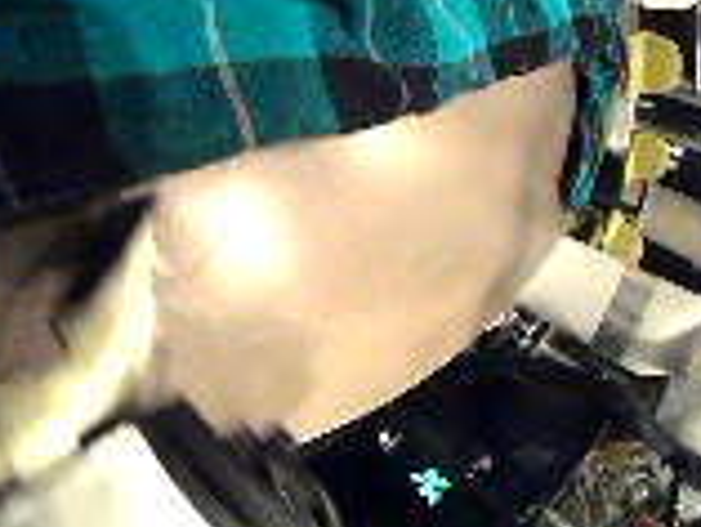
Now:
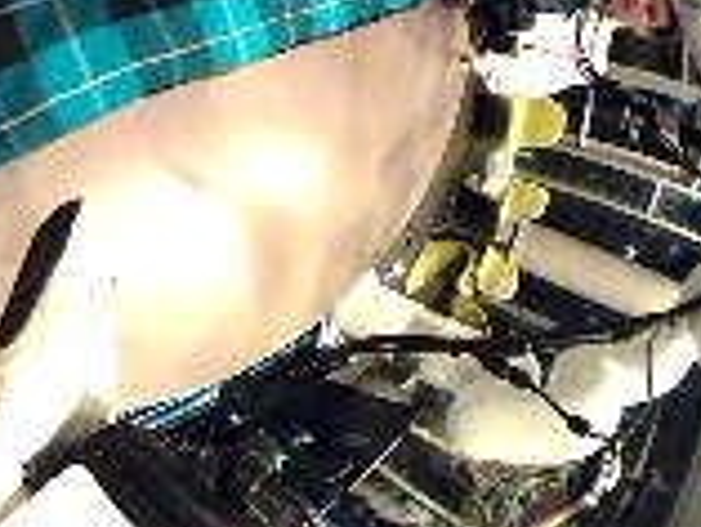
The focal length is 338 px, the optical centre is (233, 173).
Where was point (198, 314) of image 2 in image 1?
[384, 292]
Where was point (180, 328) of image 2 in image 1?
[347, 324]
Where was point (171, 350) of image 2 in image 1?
[324, 370]
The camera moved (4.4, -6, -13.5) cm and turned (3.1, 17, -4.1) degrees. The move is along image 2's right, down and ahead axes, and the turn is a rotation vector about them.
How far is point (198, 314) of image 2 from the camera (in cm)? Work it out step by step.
Match in image 1: (384, 292)
Lens distortion: too large to triangulate
Estimated depth ≈ 25.5 cm
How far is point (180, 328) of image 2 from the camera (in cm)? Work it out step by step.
Match in image 1: (347, 324)
Lens distortion: too large to triangulate
Estimated depth ≈ 24.9 cm
